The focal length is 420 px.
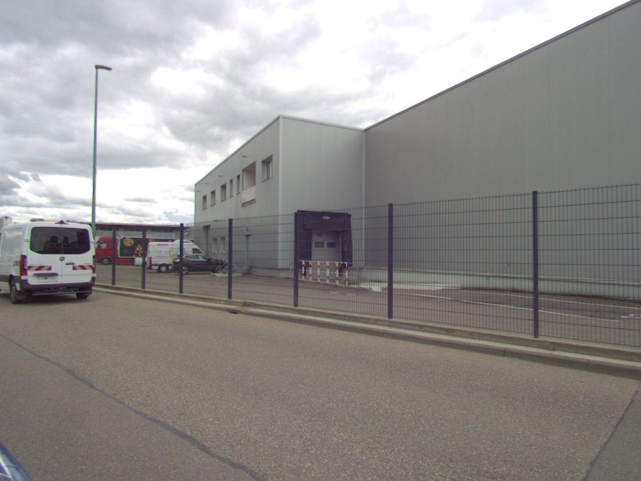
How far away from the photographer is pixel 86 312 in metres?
10.3

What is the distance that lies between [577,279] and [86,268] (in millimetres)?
15878

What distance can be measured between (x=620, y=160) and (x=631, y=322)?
23.2 feet

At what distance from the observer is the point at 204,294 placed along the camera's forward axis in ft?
46.4

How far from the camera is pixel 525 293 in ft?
52.7

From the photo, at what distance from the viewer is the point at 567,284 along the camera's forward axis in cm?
1501

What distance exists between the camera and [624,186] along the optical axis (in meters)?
13.5

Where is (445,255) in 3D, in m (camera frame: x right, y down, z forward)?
(6.27, 0.73, 20.85)

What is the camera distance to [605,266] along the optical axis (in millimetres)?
14003

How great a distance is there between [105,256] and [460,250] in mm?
15065

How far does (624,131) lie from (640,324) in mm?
8014

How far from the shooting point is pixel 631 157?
43.8ft

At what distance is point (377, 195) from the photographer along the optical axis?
1034 inches

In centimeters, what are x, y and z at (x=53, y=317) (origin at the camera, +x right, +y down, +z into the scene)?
(-603, 169, 952)

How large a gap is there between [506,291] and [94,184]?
18331 millimetres

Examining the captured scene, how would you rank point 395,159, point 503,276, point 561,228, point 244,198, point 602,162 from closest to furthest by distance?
1. point 602,162
2. point 561,228
3. point 503,276
4. point 395,159
5. point 244,198

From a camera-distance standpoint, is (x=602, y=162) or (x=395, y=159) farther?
(x=395, y=159)

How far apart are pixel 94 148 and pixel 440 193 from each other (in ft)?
53.8

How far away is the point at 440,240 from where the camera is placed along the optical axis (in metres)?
21.1

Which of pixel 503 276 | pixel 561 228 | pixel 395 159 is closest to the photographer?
pixel 561 228

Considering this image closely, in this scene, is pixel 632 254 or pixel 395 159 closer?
pixel 632 254

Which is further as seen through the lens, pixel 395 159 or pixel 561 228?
pixel 395 159

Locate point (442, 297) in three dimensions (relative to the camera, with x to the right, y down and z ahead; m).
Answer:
(4.32, 1.97, 14.72)
